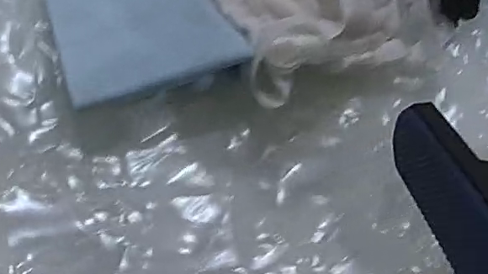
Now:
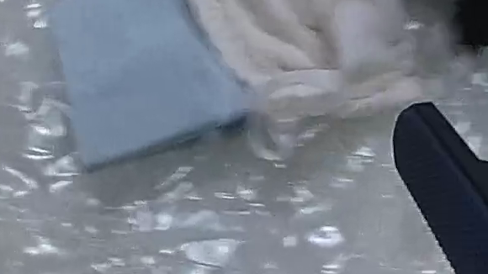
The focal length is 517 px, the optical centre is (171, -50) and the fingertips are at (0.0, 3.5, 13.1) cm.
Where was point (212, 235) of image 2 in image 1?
[200, 190]
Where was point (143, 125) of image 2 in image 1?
[135, 69]
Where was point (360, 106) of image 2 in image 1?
[351, 63]
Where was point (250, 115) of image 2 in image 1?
[247, 60]
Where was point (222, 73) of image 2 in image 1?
[218, 19]
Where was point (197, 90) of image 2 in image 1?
[192, 34]
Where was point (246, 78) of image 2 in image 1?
[242, 25]
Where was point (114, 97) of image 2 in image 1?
[105, 40]
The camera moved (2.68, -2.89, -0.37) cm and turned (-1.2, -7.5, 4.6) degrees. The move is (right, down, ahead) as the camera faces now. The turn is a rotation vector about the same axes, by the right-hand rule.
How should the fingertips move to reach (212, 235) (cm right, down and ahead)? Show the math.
Match in image 1: (200, 190)
Lens distortion: noticeable, but triangulation still works here
Corrected for the turn = (200, 190) rotated by (1.2, 7.5, -4.6) degrees = (287, 175)
Parallax in x = 287 − 212 = 75 px
Pixels from centre = 287 − 171 = 116 px
Depth = (focal length × move right − pixels from centre × move ahead) / parallax = (517 × 2.68 − 116 × (-0.37)) / 75 = (1385.56 − (-42.92)) / 75 = 1428.48 / 75 = 19.0 cm
Right of the camera ≈ 1.7 cm
Down from the camera ≈ 11.8 cm
From the fingertips = (right, down, depth) − fingertips = (1.7, 11.8, 19.0) − (0.0, 3.5, 13.1) = (1.7, 8.3, 5.9) cm
If I closed now, would that point be between the fingertips? no
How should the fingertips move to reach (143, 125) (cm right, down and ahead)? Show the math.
Match in image 1: (135, 69)
Lens distortion: small
Corrected for the turn = (135, 69) rotated by (1.2, 7.5, -4.6) degrees = (212, 57)
Parallax in x = 212 − 143 = 69 px
Pixels from centre = 212 − 171 = 41 px
Depth = (focal length × move right − pixels from centre × move ahead) / parallax = (517 × 2.68 − 41 × (-0.37)) / 69 = (1385.56 − (-15.17)) / 69 = 1400.73 / 69 = 20.3 cm
Right of the camera ≈ -1.2 cm
Down from the camera ≈ 7.2 cm
From the fingertips = (right, down, depth) − fingertips = (-1.2, 7.2, 20.3) − (0.0, 3.5, 13.1) = (-1.2, 3.7, 7.2) cm
If I closed now, would that point be between the fingertips? no
